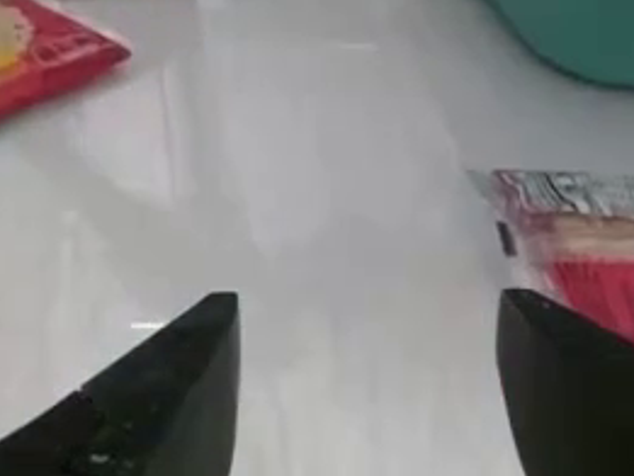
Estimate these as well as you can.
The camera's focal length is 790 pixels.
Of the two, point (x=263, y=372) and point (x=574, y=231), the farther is point (x=574, y=231).
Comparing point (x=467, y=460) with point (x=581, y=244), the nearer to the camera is point (x=467, y=460).
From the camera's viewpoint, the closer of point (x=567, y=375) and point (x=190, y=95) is point (x=567, y=375).
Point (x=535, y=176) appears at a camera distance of 34 cm.
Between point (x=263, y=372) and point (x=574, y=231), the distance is 14 cm.
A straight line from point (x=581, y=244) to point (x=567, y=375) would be 23 cm long.
